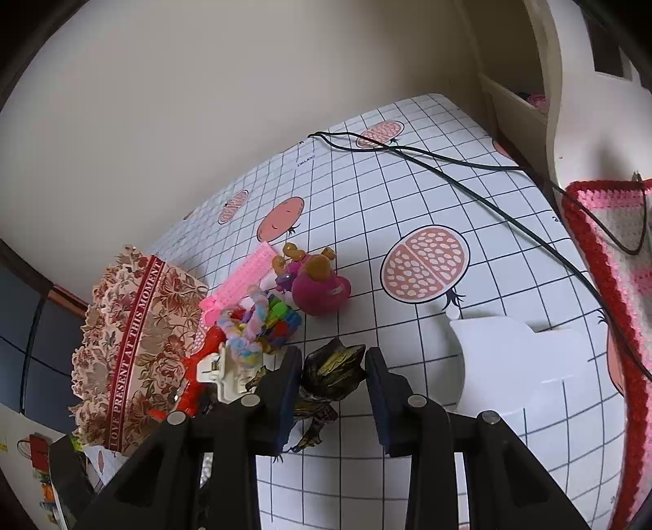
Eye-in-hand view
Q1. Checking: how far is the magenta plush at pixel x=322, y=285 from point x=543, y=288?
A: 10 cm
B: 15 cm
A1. B

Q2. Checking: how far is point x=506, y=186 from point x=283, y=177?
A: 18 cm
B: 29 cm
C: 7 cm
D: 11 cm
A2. B

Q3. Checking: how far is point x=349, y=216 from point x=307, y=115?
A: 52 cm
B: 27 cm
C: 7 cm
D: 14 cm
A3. B

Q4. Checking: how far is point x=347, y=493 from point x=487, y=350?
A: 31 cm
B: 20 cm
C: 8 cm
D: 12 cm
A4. D

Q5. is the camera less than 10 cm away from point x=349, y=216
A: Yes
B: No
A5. B

